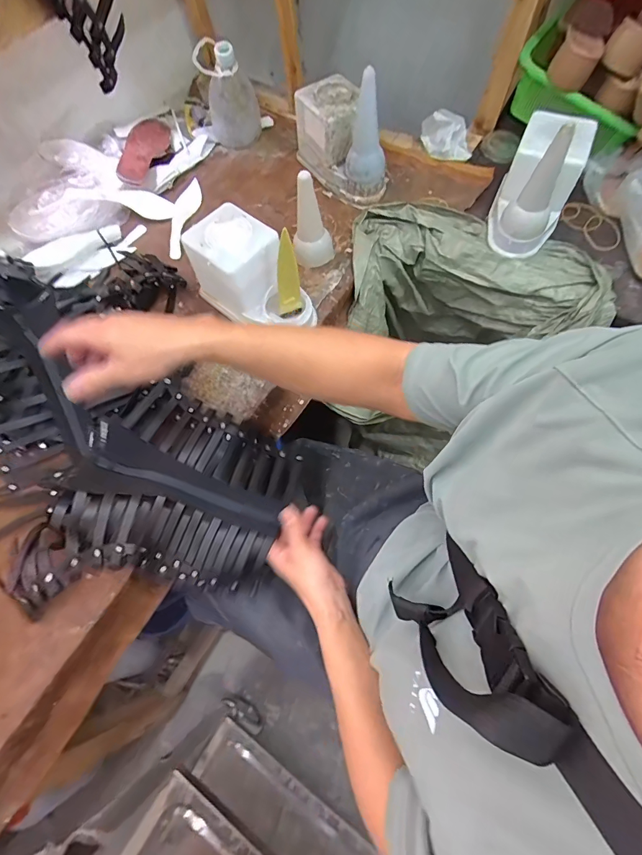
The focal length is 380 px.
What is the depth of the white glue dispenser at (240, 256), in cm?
57.6
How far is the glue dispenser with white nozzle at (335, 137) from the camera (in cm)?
67.3
